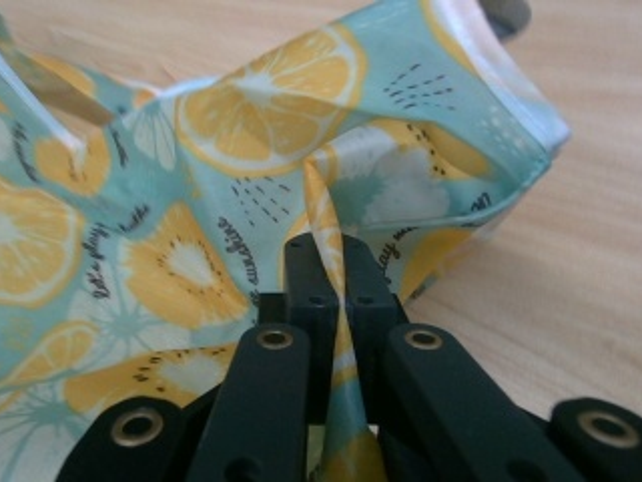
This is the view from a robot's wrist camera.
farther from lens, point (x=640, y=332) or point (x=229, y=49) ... point (x=229, y=49)
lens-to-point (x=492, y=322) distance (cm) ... 15.9
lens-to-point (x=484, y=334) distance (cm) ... 15.7
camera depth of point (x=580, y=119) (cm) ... 19.8
